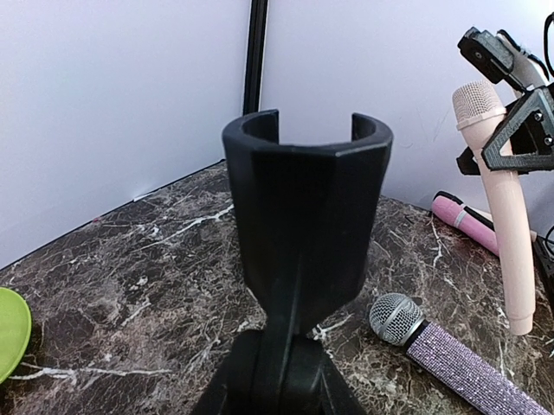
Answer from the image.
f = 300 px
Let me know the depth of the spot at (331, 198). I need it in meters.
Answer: 0.060 m from the camera.
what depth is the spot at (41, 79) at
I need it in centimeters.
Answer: 29.4 cm or so.
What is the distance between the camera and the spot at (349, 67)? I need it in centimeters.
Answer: 59.6 cm or so.
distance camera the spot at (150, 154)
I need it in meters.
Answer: Approximately 0.522 m.
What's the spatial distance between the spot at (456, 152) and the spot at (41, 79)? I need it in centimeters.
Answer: About 75.3 cm.
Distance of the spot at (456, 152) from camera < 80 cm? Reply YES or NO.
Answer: YES.
